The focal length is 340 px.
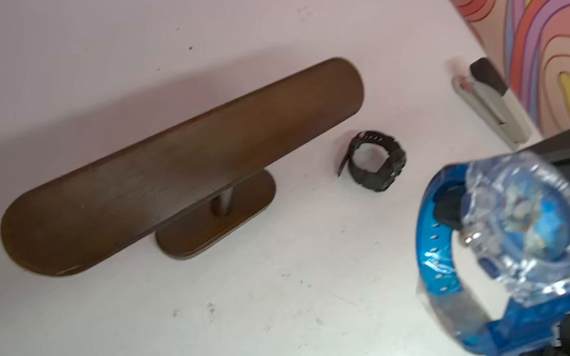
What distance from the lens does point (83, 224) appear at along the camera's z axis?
0.208 m

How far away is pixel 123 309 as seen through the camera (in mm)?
332

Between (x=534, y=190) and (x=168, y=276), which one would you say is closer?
(x=534, y=190)

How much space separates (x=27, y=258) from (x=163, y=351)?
0.540ft

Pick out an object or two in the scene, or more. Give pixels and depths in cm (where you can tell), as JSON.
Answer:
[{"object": "dark brown wooden stand", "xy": [179, 167], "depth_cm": 22.9}, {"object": "small black watch", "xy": [371, 166]}]

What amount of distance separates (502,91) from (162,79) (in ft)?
1.542

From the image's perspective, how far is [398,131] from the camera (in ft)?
1.571

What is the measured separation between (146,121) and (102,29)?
0.114 meters

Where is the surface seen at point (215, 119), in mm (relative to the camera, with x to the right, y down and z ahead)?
(-41, -34, 241)

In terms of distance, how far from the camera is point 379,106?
0.489 meters

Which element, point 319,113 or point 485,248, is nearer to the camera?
point 485,248

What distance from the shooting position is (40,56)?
0.414 meters

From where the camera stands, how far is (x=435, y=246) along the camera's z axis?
0.145m

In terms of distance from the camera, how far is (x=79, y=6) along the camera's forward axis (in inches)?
17.65

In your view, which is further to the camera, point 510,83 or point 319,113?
point 510,83

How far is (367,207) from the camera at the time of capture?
0.421 metres

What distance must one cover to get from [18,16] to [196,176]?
0.321 metres

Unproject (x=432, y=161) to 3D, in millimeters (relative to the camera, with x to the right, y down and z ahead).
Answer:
(216, -24, 472)
